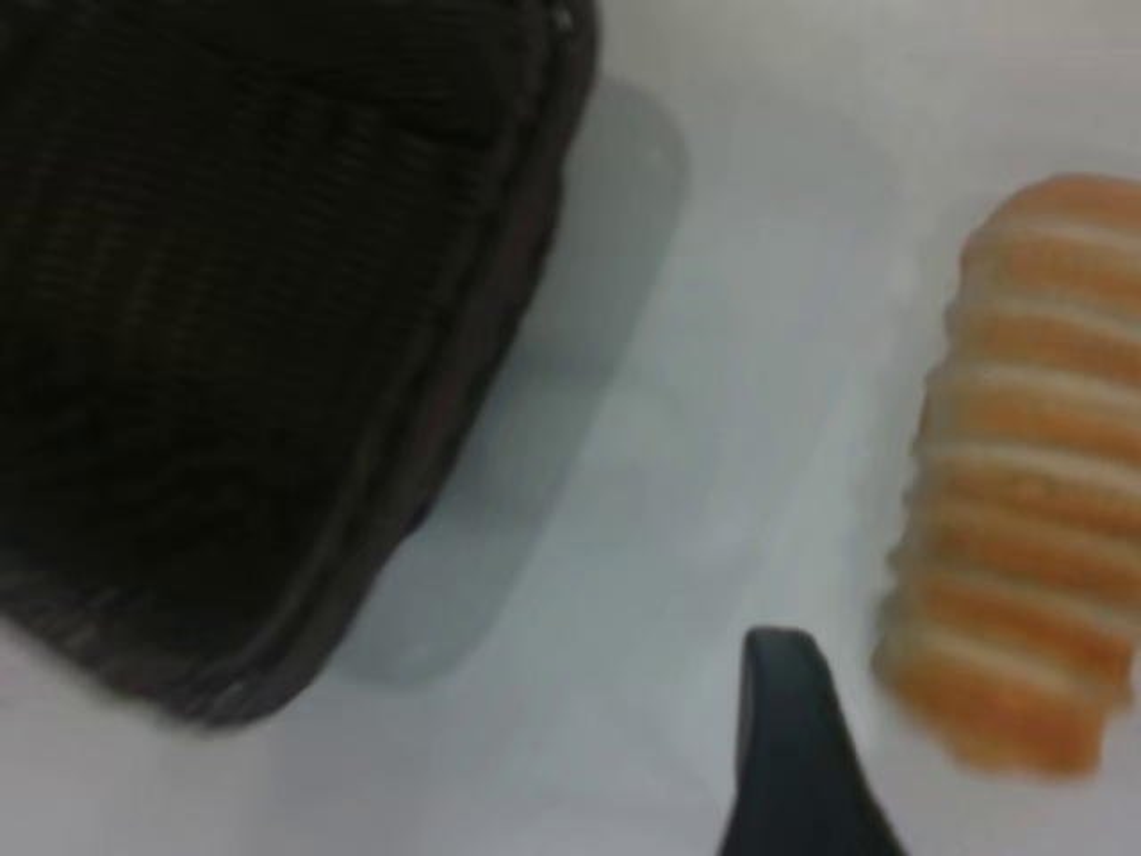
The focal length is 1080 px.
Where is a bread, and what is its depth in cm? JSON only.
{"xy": [1026, 482], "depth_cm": 26.1}
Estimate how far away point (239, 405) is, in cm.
34.4
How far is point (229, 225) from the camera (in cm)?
35.6
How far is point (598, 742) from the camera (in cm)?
31.7
